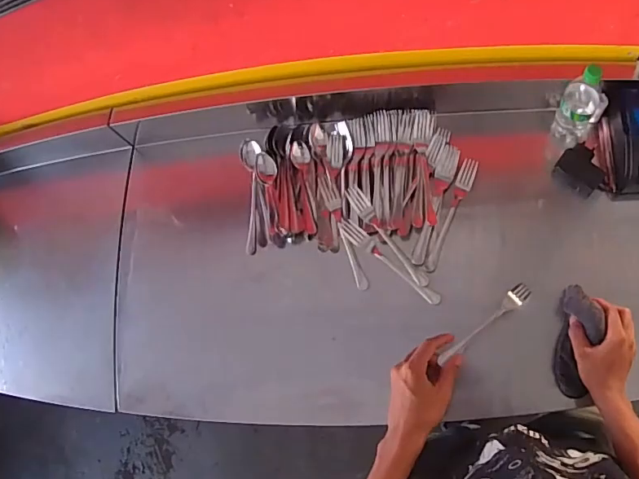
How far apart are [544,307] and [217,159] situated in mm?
565

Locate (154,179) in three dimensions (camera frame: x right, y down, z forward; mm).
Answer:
(-305, -101, 866)

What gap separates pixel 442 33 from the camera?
64.4 centimetres

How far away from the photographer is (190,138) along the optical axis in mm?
861

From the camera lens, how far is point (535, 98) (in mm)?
767

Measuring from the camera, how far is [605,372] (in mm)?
536

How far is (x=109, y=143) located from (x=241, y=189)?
33.7 centimetres

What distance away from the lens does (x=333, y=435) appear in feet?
4.425

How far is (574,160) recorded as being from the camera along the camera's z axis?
66.1cm

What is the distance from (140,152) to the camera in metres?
0.899

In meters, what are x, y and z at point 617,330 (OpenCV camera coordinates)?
(0.373, 0.123, 0.549)

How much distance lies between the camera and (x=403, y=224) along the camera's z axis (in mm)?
723

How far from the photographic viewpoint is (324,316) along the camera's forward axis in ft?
2.401

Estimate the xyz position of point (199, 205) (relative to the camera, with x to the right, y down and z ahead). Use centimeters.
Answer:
(-20.4, -5.4, 82.3)
